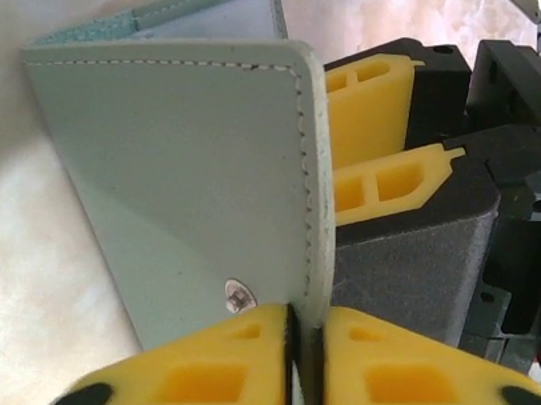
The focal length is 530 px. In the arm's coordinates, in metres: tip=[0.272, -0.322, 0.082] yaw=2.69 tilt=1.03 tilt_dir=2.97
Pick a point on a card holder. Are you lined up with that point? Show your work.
Card holder: pixel (179, 177)
Where the gripper would land if it went straight down: (189, 288)
Gap right in the image ~ -0.005 m
Gap up in the image ~ 0.026 m
Image right, in the arm's axes = (cos(yaw), sin(yaw)) = (cos(2.69), sin(2.69)) = (-0.900, 0.436)
Image up, in the arm's axes = (-sin(yaw), cos(yaw)) = (-0.436, -0.900)
Move = gap right * image right + gap up * image up = -0.005 * (-0.900, 0.436) + 0.026 * (-0.436, -0.900) = (-0.007, -0.026) m
Goal = tip + move = (0.272, -0.322) + (-0.007, -0.026) = (0.265, -0.348) m
Length of the move = sqrt((-0.007)**2 + (-0.026)**2) = 0.027 m
Lined up (within 0.02 m)? 0.027 >= 0.02, so no
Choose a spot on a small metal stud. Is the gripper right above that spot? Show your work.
Small metal stud: pixel (233, 288)
Where the gripper would land if it went straight down: (189, 288)
Gap right in the image ~ 0.002 m
Gap up in the image ~ 0.003 m
Image right, in the arm's axes = (cos(yaw), sin(yaw)) = (cos(2.69), sin(2.69)) = (-0.900, 0.436)
Image up, in the arm's axes = (-sin(yaw), cos(yaw)) = (-0.436, -0.900)
Move = gap right * image right + gap up * image up = 0.002 * (-0.900, 0.436) + 0.003 * (-0.436, -0.900) = (-0.003, -0.002) m
Goal = tip + move = (0.272, -0.322) + (-0.003, -0.002) = (0.269, -0.324) m
Length of the move = sqrt((-0.003)**2 + (-0.002)**2) = 0.004 m
Lined up (within 0.02 m)? 0.004 < 0.02, so yes
